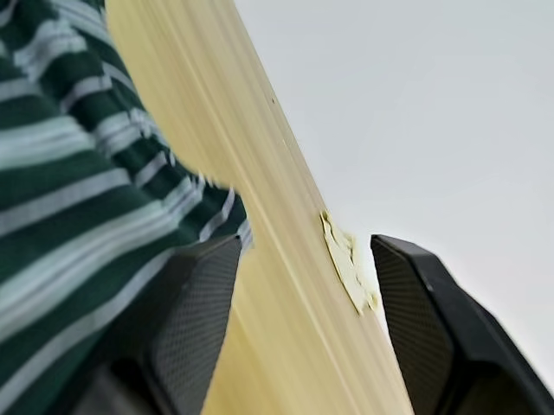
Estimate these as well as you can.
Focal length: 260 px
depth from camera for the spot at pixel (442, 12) 49.0 cm
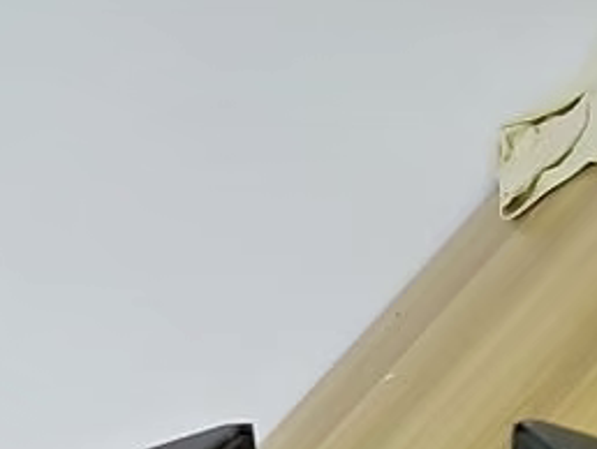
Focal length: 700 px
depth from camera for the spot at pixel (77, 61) 54.0 cm
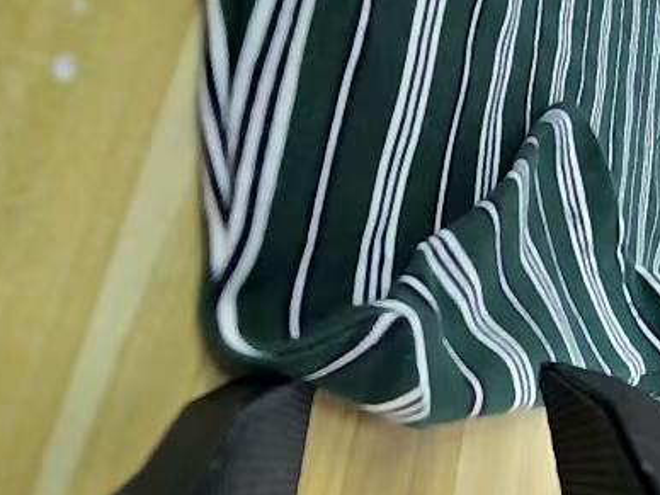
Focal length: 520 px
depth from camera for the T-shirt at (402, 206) 12.5 cm
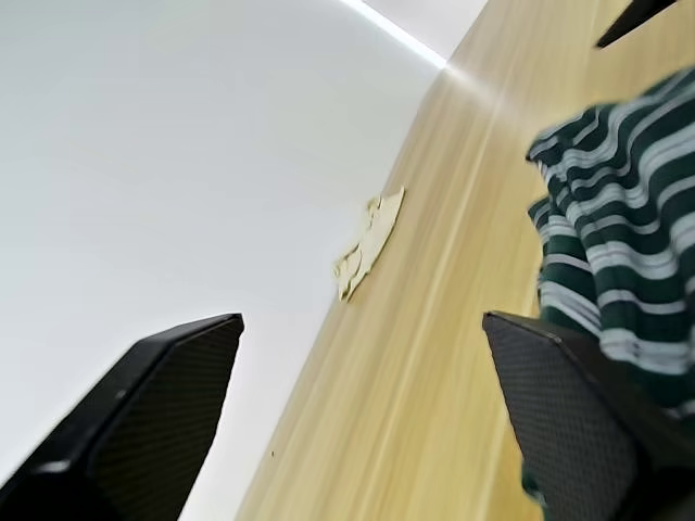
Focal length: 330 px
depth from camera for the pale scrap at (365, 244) 63.4 cm
